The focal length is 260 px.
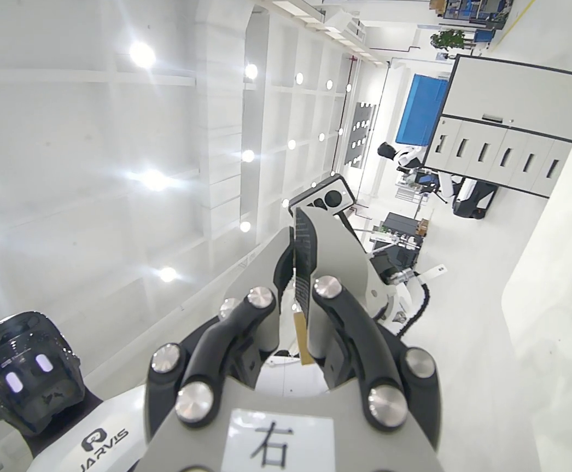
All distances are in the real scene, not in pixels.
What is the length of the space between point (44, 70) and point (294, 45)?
4559 mm

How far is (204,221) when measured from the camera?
504.1 cm

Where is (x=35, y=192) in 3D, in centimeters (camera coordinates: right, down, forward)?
(-304.0, -52.3, 297.4)

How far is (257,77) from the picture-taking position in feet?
16.298

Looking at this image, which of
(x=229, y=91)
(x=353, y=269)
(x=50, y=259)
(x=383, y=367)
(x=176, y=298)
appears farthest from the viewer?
(x=176, y=298)

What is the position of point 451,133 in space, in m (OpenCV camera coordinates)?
(0.945, -0.580, 1.431)

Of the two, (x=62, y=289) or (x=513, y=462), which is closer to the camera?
(x=513, y=462)

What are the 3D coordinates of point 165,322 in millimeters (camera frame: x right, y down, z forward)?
(-2222, 1628, 4938)

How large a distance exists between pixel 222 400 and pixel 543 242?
20.96 inches

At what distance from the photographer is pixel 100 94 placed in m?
3.152

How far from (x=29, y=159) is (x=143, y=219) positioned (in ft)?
5.274

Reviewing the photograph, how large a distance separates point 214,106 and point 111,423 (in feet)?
15.437

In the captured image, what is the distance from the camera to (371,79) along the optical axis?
6678 mm

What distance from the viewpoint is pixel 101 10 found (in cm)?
279.8

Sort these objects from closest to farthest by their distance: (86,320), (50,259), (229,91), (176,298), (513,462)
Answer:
(513,462) → (50,259) → (86,320) → (229,91) → (176,298)

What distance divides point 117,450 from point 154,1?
4.719 meters

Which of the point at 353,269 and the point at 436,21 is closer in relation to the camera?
the point at 353,269

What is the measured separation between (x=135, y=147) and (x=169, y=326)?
10.828 feet

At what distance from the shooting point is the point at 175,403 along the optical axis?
0.211 ft

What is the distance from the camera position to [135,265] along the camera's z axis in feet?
13.902

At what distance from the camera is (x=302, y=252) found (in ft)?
0.347

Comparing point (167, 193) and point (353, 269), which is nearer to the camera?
point (353, 269)

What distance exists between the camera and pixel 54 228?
10.542 feet
